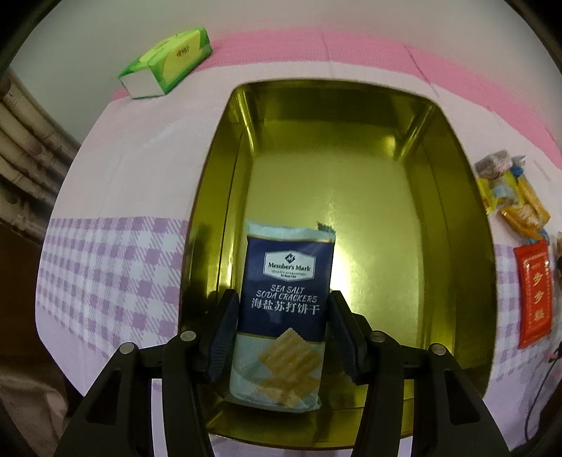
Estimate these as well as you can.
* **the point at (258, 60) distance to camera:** 23 centimetres
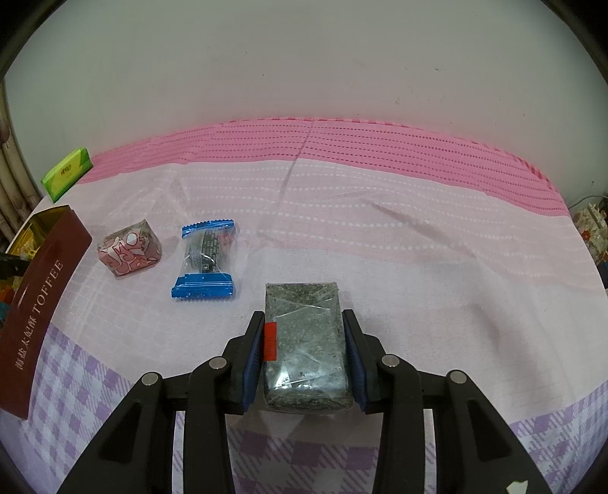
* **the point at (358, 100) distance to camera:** 30 centimetres
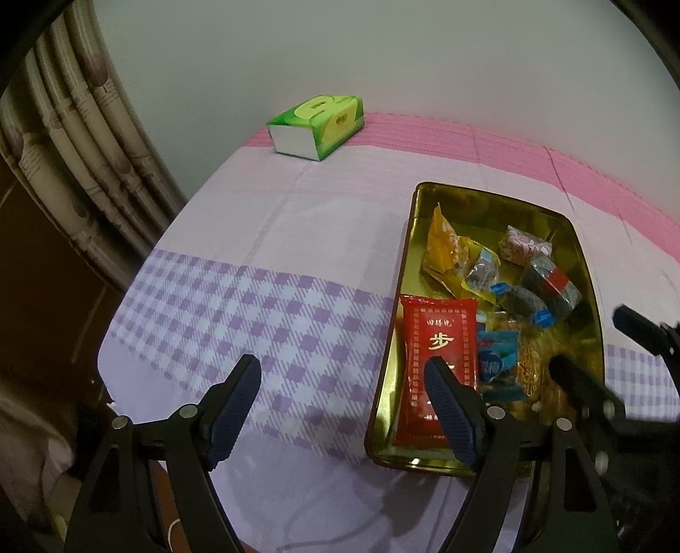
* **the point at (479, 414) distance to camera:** 7 centimetres
